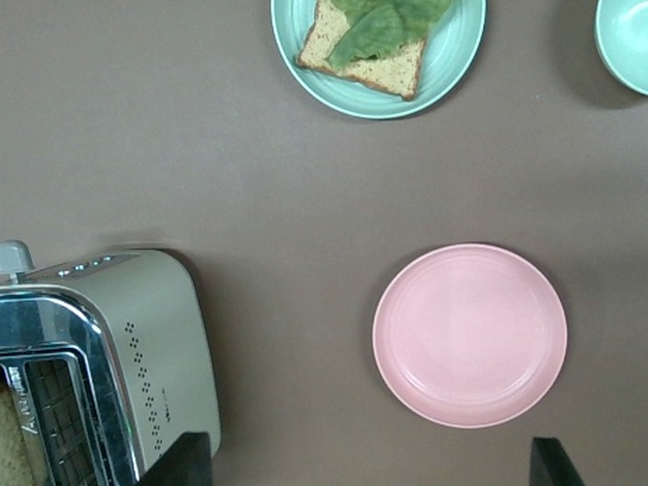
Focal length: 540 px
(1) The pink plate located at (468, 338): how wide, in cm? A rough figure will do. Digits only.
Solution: 20
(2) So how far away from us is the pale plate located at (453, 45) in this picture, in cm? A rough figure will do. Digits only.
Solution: 51
